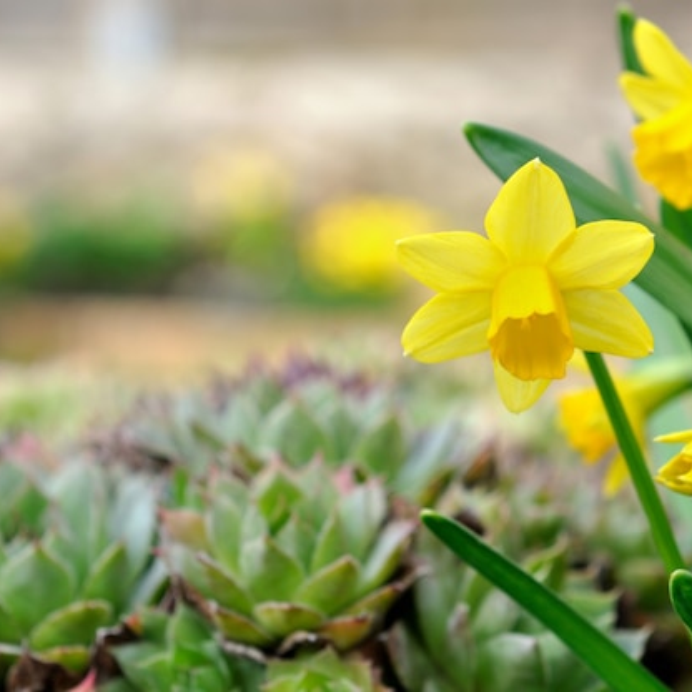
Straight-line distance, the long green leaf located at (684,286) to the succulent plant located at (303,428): six inches.
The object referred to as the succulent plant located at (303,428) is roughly four inches long.
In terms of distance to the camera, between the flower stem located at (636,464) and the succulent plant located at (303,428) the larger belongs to the succulent plant.
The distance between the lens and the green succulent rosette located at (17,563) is seventeen inches.
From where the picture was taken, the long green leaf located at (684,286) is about sixteen inches away.
